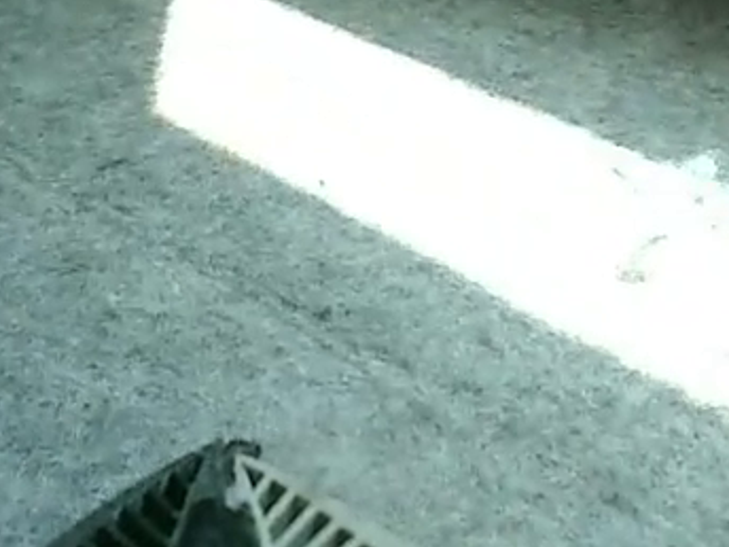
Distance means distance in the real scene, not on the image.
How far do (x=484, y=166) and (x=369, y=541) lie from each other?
235 mm

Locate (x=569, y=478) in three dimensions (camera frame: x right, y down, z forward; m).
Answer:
(0.053, 0.053, 0.252)

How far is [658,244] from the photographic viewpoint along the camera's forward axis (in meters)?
0.31

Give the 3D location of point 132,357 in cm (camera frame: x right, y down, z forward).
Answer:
(-6.5, 2.3, 26.1)

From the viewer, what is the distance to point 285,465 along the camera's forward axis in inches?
9.62

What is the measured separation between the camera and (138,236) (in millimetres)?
290

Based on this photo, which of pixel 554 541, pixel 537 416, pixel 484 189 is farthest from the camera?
pixel 484 189

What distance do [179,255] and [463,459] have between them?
0.10m

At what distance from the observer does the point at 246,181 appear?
1.018 ft

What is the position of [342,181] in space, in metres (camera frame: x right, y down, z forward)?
(-0.007, -0.030, 0.315)

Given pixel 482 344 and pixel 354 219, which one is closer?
pixel 482 344

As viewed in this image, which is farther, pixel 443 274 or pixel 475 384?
pixel 443 274

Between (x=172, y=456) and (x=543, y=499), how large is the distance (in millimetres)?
96

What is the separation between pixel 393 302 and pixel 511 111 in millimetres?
100

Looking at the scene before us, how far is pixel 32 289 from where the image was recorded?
0.27m

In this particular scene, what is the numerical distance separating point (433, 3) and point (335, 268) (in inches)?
5.70

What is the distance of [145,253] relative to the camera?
28.6cm

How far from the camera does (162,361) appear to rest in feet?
0.86

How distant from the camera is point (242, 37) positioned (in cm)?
36.0

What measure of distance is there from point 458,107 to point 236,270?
0.359 ft

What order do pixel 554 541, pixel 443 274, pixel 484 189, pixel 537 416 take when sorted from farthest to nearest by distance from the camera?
pixel 484 189 → pixel 443 274 → pixel 537 416 → pixel 554 541

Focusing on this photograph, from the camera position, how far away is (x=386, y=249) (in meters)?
0.30

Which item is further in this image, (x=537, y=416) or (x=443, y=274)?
(x=443, y=274)
